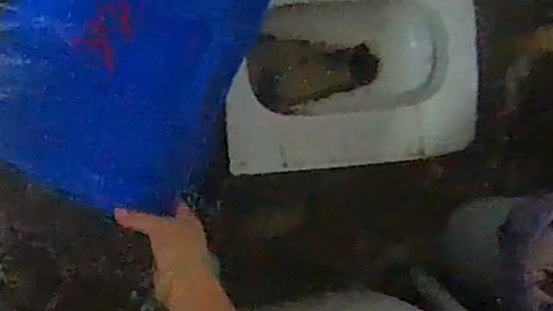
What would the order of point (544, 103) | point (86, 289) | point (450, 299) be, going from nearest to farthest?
point (86, 289), point (450, 299), point (544, 103)

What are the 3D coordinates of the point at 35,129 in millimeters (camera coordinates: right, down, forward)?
(-392, -44, 908)

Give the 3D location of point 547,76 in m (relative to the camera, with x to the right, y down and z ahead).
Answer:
(0.477, -0.140, 1.218)

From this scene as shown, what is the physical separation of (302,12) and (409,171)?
0.397 metres

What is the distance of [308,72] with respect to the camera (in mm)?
1295

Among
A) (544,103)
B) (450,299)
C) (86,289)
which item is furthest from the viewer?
(544,103)

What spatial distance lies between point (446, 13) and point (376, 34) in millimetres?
140

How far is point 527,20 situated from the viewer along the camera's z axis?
1265 millimetres

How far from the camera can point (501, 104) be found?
4.257 ft

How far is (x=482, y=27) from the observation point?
134.5cm

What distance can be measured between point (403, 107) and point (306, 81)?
7.82 inches

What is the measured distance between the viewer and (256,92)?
1.276 m

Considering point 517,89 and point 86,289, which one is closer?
point 86,289

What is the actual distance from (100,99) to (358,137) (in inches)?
22.00

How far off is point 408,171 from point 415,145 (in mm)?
132

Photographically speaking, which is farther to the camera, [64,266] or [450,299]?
[450,299]

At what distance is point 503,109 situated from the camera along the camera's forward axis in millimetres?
1294

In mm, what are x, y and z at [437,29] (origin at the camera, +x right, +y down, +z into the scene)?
(310, -251, 1314)

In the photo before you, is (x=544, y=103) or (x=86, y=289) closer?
(x=86, y=289)

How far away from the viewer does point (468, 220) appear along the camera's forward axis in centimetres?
112.3

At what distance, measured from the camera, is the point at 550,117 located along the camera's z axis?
47.38 inches

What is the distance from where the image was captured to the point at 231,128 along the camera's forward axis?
4.004ft
